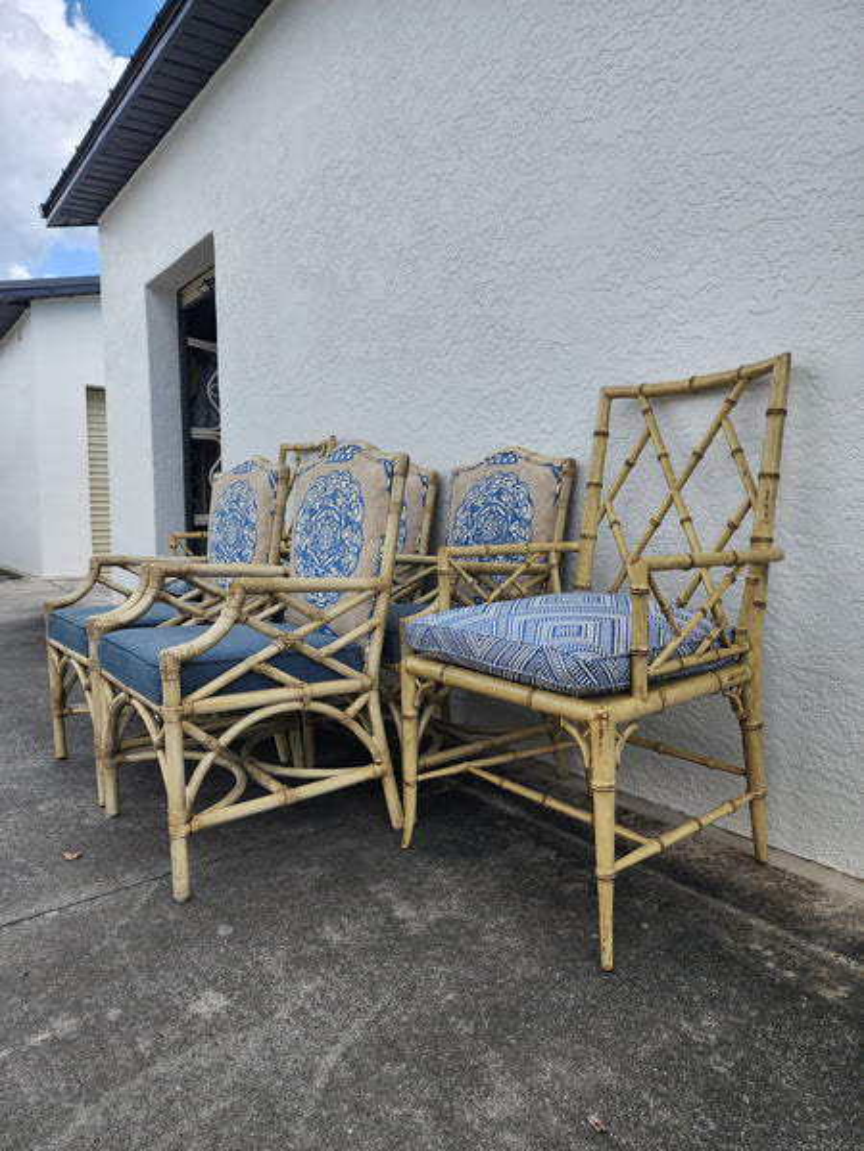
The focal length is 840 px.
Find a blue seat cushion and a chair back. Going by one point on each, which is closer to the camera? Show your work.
Blue seat cushion: pixel (548, 641), depth ≈ 134.1 cm
Chair back: pixel (690, 497), depth ≈ 179.2 cm
Comparison: 134.1 < 179.2
Closer to the camera: blue seat cushion
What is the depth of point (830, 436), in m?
1.55
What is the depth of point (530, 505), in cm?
202.1
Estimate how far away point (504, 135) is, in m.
2.16
